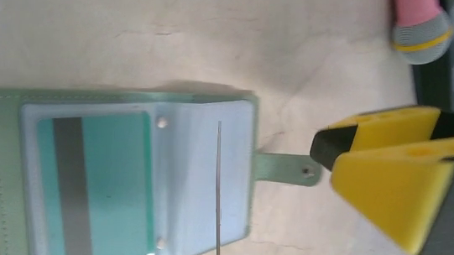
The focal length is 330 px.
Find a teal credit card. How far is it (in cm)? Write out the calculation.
Location: (93, 158)
Endpoints: (43, 211), (152, 203)
Apparent span = sqrt((152 - 43)^2 + (211 - 203)^2) = 109 px
Physical span ≈ 5.3 cm
Distance from the camera = focal length * physical span / apparent span = 330 * 5.3 / 109 = 16.0 cm
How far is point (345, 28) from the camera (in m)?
0.292
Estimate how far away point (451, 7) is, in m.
0.352
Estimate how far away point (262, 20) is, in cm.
22.0
